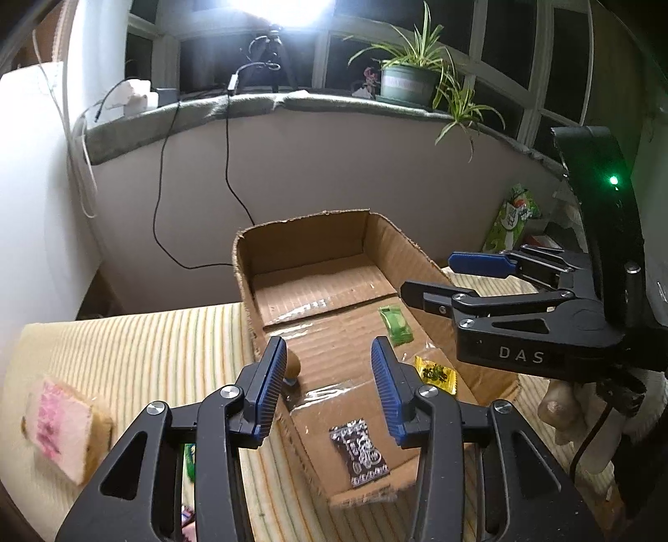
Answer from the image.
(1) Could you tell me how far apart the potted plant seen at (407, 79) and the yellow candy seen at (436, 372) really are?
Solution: about 23.2 inches
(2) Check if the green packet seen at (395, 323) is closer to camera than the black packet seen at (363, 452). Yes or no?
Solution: no
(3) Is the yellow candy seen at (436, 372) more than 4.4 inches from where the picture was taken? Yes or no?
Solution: yes
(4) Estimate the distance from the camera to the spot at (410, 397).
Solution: about 2.9 inches
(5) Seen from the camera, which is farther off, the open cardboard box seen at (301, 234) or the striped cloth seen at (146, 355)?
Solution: the open cardboard box
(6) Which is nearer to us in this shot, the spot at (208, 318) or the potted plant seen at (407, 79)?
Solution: the spot at (208, 318)
